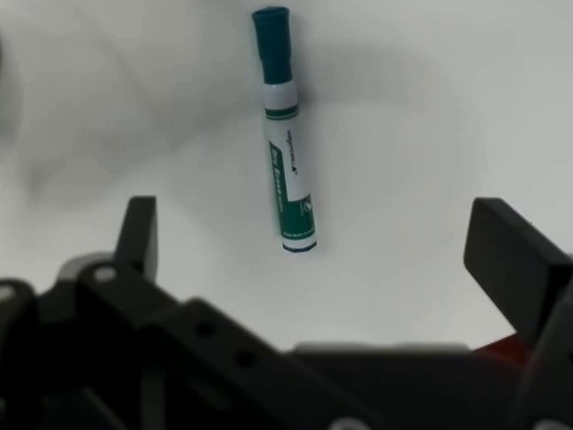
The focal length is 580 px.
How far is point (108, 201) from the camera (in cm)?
33.8
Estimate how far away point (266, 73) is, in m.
0.286
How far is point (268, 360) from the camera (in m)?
0.085
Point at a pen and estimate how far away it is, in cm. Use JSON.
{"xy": [286, 136], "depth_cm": 29.4}
